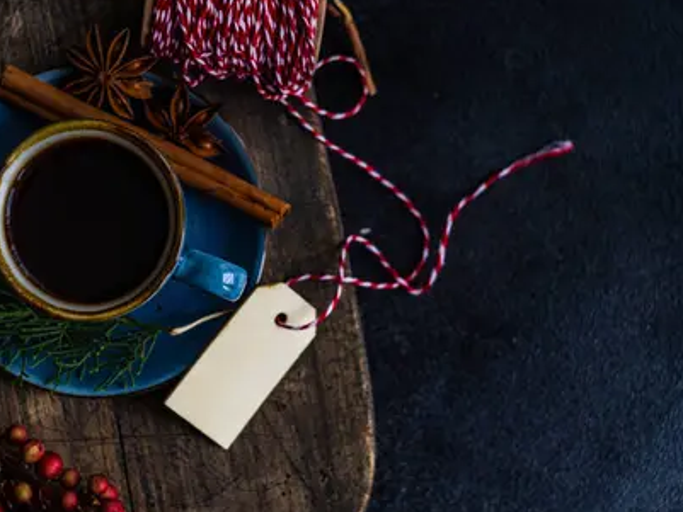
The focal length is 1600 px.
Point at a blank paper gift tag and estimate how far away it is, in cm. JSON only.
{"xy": [244, 363], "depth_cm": 58.8}
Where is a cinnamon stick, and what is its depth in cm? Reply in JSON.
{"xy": [174, 155], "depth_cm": 57.5}
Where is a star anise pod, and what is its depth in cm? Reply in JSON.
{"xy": [109, 73], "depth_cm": 57.9}
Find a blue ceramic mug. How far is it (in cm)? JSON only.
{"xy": [171, 247], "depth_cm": 55.7}
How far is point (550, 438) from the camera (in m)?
0.75
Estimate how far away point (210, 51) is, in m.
0.58
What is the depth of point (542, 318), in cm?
75.4
